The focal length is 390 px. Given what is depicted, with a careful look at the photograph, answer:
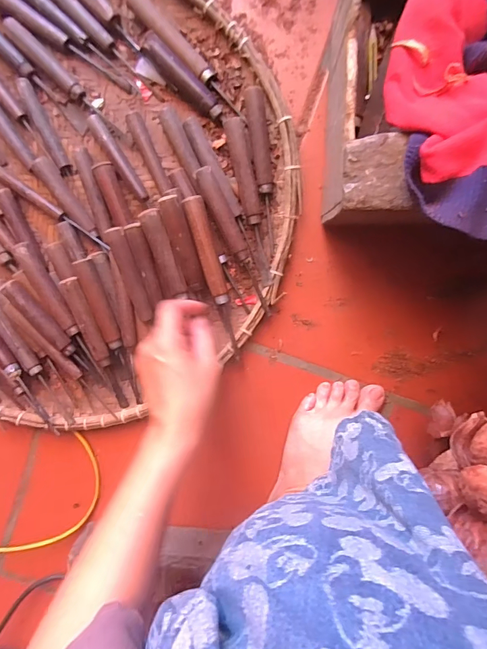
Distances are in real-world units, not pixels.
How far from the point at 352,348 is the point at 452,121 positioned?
255mm

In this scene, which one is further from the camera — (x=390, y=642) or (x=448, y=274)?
(x=448, y=274)

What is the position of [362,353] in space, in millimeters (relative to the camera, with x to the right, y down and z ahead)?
(143, 34, 466)

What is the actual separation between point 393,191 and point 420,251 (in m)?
0.148

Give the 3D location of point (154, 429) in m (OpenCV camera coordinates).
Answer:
(-0.078, 0.092, 0.340)

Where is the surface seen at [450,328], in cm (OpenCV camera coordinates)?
(24.0, 0.4, 45.1)

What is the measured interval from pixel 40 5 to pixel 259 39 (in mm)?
236

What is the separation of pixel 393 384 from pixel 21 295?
443 mm

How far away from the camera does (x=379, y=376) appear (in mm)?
469

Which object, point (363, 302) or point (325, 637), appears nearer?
point (325, 637)

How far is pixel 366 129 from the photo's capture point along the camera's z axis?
1.241ft

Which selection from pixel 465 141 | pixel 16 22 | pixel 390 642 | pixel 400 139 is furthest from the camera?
pixel 16 22

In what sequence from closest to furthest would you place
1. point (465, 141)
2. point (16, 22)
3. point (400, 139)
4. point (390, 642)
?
point (390, 642) → point (465, 141) → point (400, 139) → point (16, 22)

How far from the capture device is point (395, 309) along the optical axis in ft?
1.503

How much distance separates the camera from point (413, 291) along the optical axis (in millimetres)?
454

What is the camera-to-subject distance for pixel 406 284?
453 millimetres

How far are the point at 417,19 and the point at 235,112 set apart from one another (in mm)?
191

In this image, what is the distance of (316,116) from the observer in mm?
434

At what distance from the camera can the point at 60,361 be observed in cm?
45.7

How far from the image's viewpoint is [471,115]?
280 mm

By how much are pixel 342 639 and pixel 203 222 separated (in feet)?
1.208

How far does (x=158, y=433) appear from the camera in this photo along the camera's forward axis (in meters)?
0.336

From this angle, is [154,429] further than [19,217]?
No
